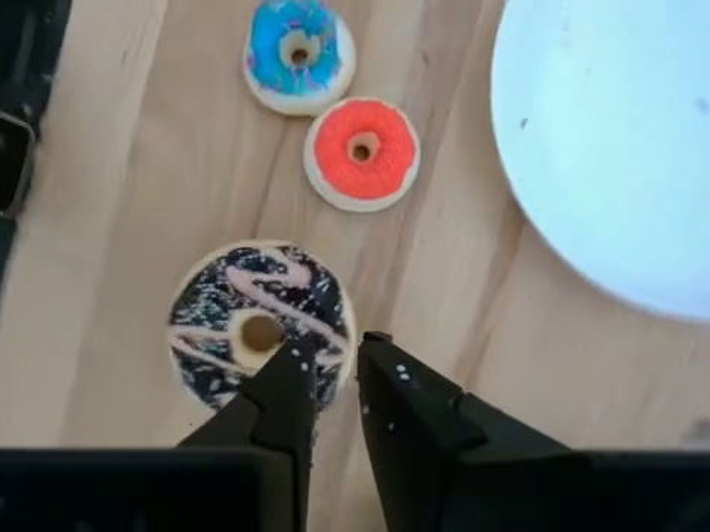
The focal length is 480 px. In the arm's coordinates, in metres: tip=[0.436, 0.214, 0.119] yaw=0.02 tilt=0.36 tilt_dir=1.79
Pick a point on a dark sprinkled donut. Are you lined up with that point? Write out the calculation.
Dark sprinkled donut: at (261, 327)
Spot straight below the gripper: (331, 313)
Gap right in the picture ≈ -0.028 m
Gap up in the picture ≈ -0.006 m
Picture right, in the arm's axes = (cos(yaw), sin(yaw)) = (cos(0.02), sin(0.02)) = (1.000, 0.020)
Picture up, in the arm's axes = (-sin(yaw), cos(yaw)) = (-0.020, 1.000)
Move = gap right × picture right + gap up × picture up = -0.028 × (1.000, 0.020) + (-0.006) × (-0.020, 1.000) = (-0.028, -0.007) m
Target = tip + move = (0.436, 0.214) + (-0.028, -0.007) = (0.408, 0.207) m
Distance to move = √((-0.028)² + (-0.007)²) = 0.029 m
Lined up (within 0.02 m)? 0.029 ≥ 0.02, so no
